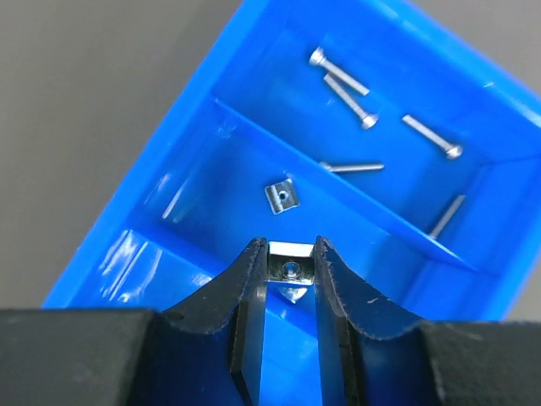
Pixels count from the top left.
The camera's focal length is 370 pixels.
Operator: Which has more distance from the camera: point (321,102) or point (480,114)?
Robot: point (321,102)
Operator: Depth estimate for point (319,25), please. I need it in millimeters.
Robot: It's roughly 229 mm from the lens.
Operator: how about point (237,105), is it farther than 400 mm from the camera
Robot: nope
Operator: Find the distance between point (237,105) and point (168,80). I need it in millimeters.
Robot: Around 51 mm.
Operator: How far does point (93,150) lie from the point of view of this shot in millimeters?
Robot: It's roughly 253 mm from the lens.
Operator: Estimate how far from the lens point (168,80) is. I need it in millimeters.
Robot: Its depth is about 257 mm.
Operator: What distance separates point (458,101) from the camera in millimeters?
Robot: Somewhere near 216 mm.
